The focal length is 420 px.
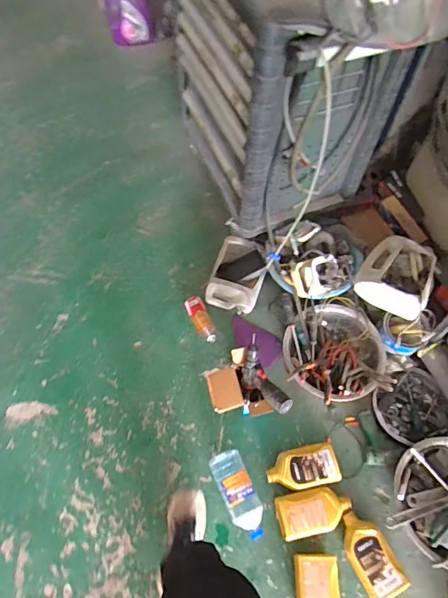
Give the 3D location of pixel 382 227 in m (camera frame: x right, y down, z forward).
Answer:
(0.631, -0.286, 1.659)

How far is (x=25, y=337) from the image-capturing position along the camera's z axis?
5.072 feet

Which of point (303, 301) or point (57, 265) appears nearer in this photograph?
point (303, 301)

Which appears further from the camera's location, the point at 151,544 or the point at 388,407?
the point at 388,407

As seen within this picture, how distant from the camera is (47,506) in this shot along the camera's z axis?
1267 mm

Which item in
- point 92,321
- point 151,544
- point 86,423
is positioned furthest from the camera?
point 92,321

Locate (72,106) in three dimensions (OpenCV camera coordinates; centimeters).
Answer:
(-80.0, -101.9, 220.4)

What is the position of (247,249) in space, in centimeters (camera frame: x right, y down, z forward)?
(9.1, -19.1, 160.3)

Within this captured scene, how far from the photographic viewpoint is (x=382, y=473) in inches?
50.72

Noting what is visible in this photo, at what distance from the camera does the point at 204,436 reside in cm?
138.4

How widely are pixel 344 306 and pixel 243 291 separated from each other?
1.191 feet

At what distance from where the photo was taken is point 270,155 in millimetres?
1297

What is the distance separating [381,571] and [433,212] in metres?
1.22

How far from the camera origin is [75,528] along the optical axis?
1.24 m

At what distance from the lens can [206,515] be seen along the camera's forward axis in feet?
4.09

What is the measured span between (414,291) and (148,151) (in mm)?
1389

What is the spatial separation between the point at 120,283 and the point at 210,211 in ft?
1.68

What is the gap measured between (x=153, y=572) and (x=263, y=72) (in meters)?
1.39

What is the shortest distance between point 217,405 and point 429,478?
0.67 meters

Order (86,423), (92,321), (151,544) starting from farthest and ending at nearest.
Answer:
(92,321), (86,423), (151,544)

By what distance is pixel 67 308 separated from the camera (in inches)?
63.18

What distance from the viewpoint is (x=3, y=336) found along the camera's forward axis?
5.097 ft

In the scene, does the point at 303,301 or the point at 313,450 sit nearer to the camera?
the point at 313,450
